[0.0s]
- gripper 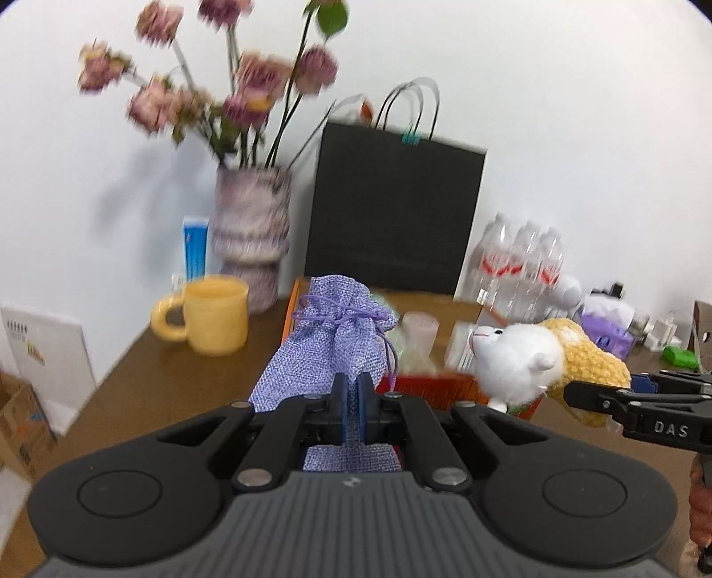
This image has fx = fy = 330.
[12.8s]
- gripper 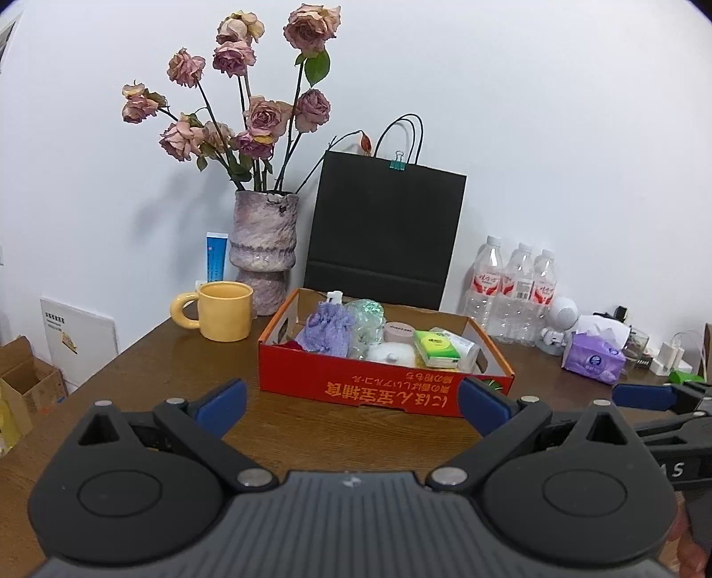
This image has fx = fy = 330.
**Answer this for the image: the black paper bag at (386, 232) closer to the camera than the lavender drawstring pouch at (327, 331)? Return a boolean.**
False

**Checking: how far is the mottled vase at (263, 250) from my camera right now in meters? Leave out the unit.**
0.58

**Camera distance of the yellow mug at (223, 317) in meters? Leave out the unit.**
0.50

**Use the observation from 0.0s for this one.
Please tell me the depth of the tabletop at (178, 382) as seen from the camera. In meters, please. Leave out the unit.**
0.35

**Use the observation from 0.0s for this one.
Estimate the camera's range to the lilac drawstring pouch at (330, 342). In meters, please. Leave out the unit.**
0.19

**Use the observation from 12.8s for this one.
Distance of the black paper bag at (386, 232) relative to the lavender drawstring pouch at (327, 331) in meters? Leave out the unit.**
0.21

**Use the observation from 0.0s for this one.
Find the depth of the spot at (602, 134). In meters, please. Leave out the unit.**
0.55

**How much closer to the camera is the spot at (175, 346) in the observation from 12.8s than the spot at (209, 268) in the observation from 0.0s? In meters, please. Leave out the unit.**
0.09

